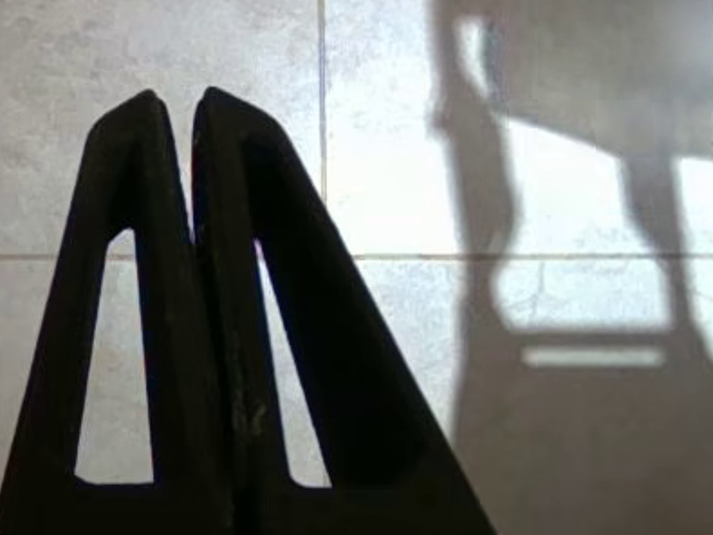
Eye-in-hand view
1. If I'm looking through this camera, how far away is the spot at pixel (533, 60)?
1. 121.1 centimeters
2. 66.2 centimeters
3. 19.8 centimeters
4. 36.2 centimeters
2
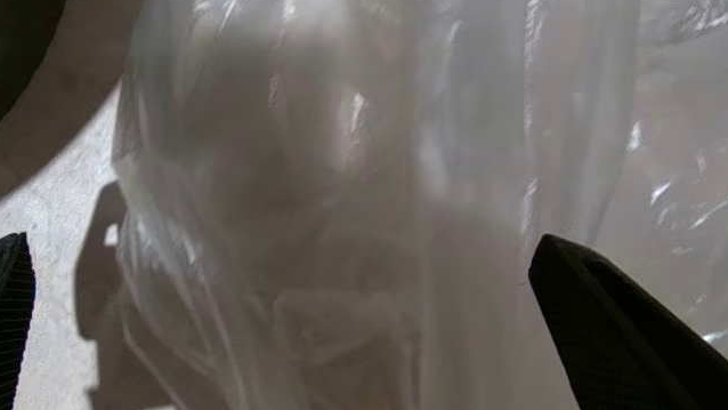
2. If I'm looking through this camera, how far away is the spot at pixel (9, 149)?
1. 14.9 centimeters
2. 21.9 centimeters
2
